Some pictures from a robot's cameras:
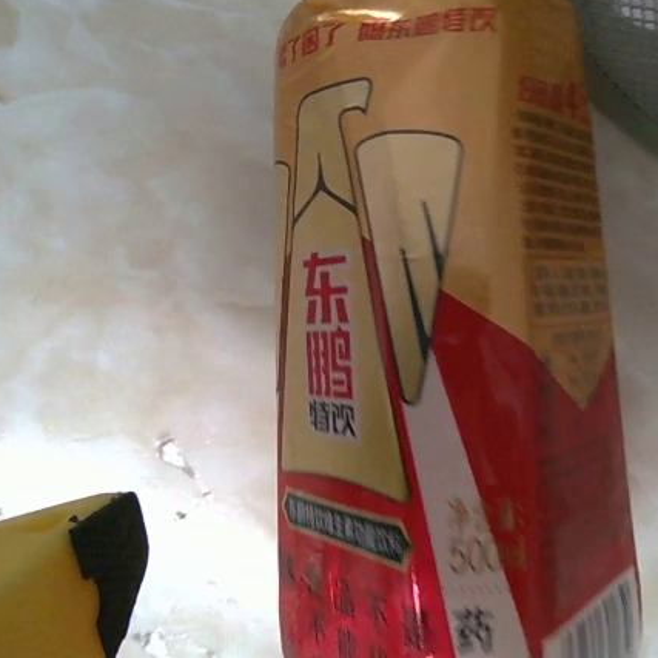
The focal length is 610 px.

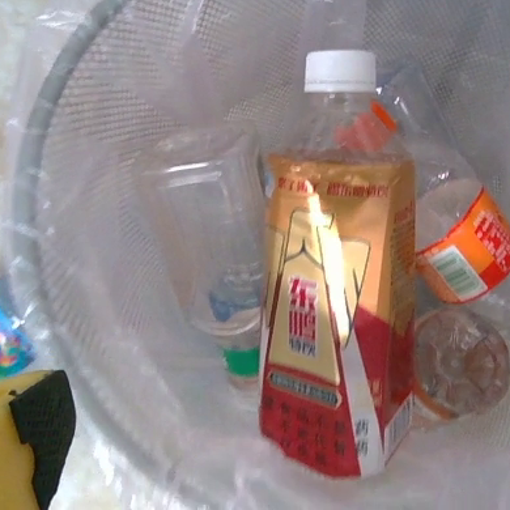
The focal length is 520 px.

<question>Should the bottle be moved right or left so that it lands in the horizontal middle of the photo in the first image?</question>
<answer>Left.</answer>
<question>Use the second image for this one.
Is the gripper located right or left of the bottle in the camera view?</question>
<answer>Left.</answer>
